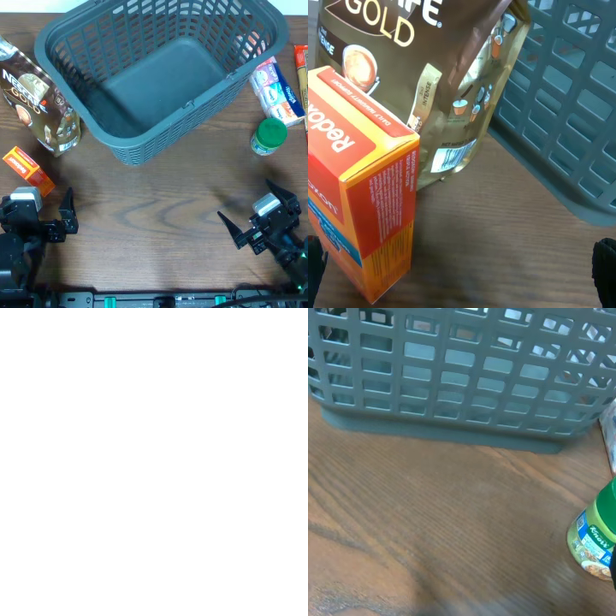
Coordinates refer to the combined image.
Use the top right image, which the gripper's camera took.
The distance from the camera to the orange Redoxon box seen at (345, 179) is 4 inches.
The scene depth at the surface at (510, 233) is 10 inches.
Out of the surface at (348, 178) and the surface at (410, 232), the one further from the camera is the surface at (410, 232).
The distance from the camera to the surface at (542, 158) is 11 inches.
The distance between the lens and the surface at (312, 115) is 4 inches.
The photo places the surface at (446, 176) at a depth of 11 inches.
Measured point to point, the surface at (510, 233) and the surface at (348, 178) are 7 inches apart.
